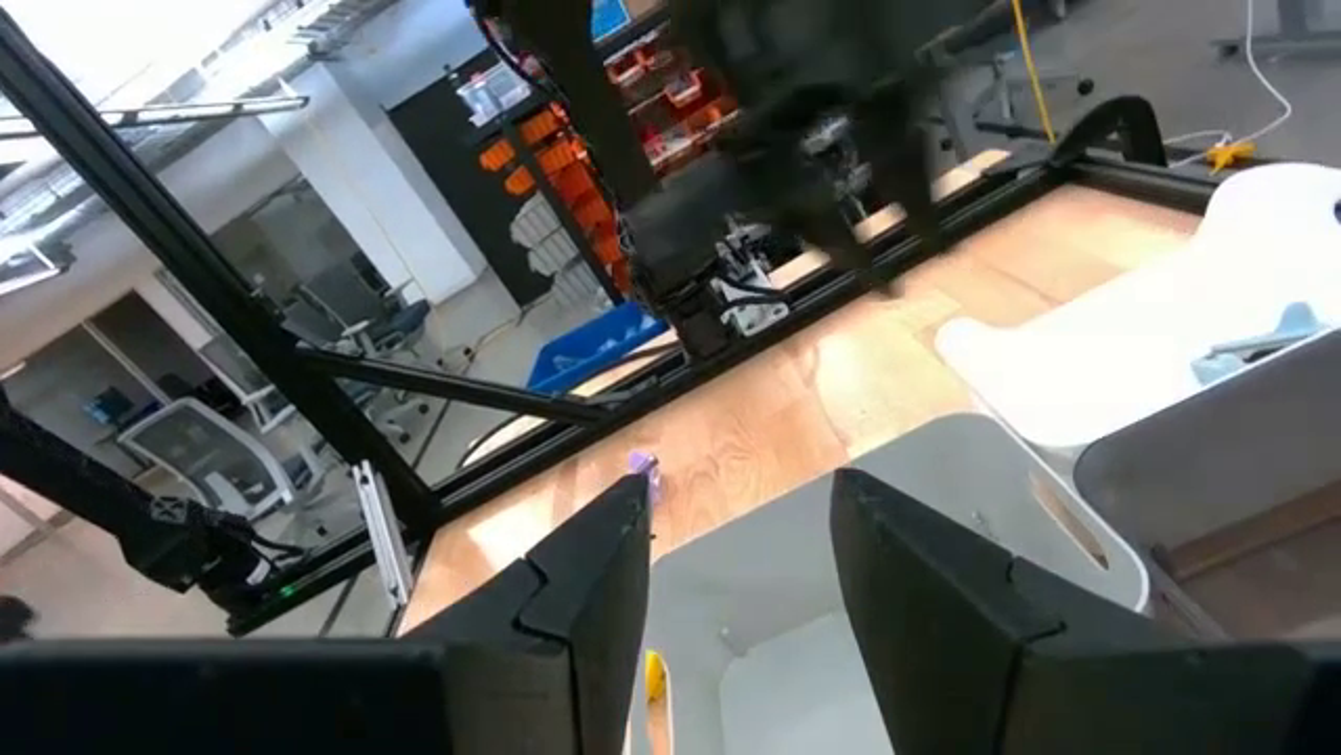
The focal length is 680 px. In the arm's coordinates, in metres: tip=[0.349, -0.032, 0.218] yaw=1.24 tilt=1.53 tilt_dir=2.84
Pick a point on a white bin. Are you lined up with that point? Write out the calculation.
White bin: pixel (751, 640)
Spot straight below the gripper: below the image
Offset right in the image ≈ -0.081 m
Offset up in the image ≈ 0.189 m
Image right, in the arm's axes = (cos(yaw), sin(yaw)) = (cos(1.24), sin(1.24)) = (0.325, 0.946)
Image up, in the arm's axes = (-sin(yaw), cos(yaw)) = (-0.946, 0.325)
Move = offset right × image right + offset up × image up = -0.081 × (0.325, 0.946) + 0.189 × (-0.946, 0.325) = (-0.205, -0.015) m
Goal = tip + move = (0.349, -0.032) + (-0.205, -0.015) = (0.144, -0.047) m
Length of the move = √((-0.205)² + (-0.015)²) = 0.206 m
Lined up (within 0.02 m)? 0.206 ≥ 0.02, so no
